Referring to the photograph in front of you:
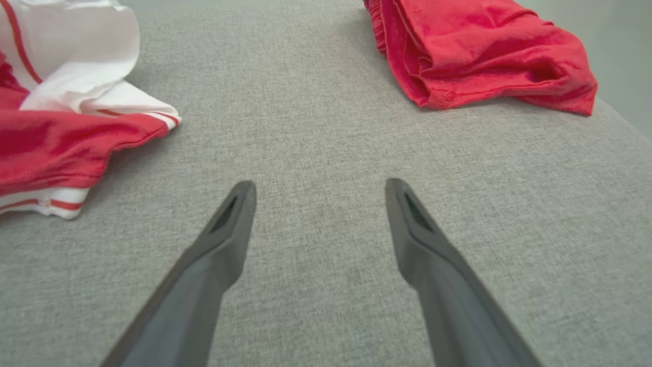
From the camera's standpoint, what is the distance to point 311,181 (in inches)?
6.66

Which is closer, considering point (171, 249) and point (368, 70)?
point (171, 249)

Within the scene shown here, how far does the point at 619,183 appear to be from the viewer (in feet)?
0.628

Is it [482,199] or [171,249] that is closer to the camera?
[171,249]

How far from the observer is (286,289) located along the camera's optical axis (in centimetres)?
13.6

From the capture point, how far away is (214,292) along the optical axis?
0.252 ft

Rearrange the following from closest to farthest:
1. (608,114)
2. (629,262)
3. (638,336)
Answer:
(638,336), (629,262), (608,114)

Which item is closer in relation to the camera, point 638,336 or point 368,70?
point 638,336

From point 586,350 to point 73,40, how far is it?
0.956 feet

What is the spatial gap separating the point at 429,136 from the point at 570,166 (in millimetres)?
83

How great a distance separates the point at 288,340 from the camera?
0.125 m

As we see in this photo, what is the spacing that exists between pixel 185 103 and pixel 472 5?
235 millimetres

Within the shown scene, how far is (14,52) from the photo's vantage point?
0.160 meters

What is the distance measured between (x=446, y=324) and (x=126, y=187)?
15.6cm

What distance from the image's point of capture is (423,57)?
0.211 metres

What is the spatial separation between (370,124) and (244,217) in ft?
0.414

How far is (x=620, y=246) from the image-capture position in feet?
0.538

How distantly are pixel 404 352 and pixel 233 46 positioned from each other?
239 mm

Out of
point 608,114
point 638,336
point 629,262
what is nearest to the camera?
point 638,336

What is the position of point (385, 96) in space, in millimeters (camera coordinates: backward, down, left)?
(-220, -60, -40)

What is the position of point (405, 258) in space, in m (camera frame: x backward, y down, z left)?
(-0.087, 0.019, -0.020)

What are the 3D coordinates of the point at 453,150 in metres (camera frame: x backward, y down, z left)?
(-0.193, -0.019, -0.074)

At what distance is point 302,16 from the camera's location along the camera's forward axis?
0.990 feet
